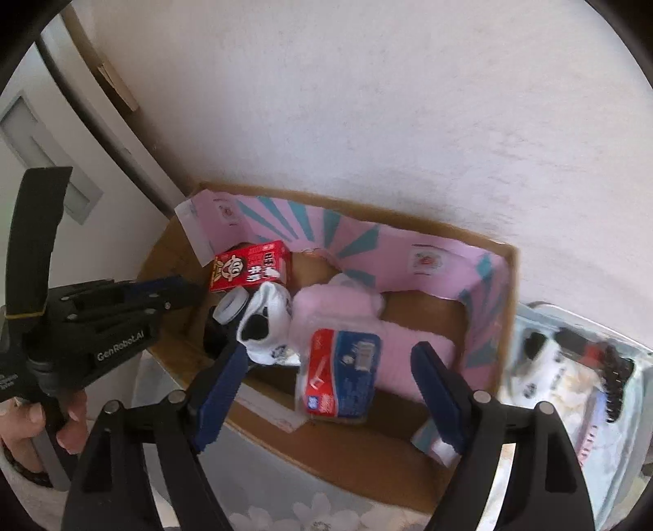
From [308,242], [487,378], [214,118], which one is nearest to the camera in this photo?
[487,378]

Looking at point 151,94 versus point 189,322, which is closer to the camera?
point 151,94

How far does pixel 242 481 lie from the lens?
17.8 centimetres

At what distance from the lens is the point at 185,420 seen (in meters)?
0.061

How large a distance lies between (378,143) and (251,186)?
133 millimetres

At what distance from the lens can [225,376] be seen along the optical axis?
0.276 ft

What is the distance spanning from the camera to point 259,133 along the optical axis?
0.528ft

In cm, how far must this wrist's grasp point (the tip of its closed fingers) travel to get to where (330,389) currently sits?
3.9

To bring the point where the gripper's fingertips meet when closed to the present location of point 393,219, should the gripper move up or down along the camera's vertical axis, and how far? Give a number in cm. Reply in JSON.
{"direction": "up", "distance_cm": 7.6}

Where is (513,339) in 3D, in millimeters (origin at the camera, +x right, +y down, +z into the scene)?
(171, 59, 179)

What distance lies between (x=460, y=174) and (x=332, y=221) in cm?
10.4

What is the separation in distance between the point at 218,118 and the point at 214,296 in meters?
0.189

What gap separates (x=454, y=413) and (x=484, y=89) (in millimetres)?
134

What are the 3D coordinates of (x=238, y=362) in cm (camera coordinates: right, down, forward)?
(-3.7, 3.7, 9.7)

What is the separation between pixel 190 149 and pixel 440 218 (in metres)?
0.238

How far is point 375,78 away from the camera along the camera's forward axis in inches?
3.80

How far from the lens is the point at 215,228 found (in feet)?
0.841

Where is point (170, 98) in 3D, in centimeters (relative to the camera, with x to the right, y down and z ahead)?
(-13.8, -15.6, 14.7)

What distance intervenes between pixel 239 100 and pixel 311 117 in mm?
57

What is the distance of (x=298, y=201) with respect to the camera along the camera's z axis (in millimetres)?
196

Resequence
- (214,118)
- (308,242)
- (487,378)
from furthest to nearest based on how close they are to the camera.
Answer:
(308,242), (214,118), (487,378)

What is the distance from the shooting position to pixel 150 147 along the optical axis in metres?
0.219

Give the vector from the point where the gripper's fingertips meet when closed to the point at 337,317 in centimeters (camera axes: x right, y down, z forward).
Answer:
(0.7, -0.5, 5.7)

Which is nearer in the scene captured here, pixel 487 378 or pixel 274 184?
pixel 487 378

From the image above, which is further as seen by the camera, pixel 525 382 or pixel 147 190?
pixel 147 190

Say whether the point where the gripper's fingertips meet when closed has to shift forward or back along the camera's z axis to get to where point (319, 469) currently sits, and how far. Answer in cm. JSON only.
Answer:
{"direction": "back", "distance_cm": 3.4}

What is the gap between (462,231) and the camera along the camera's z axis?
0.150m
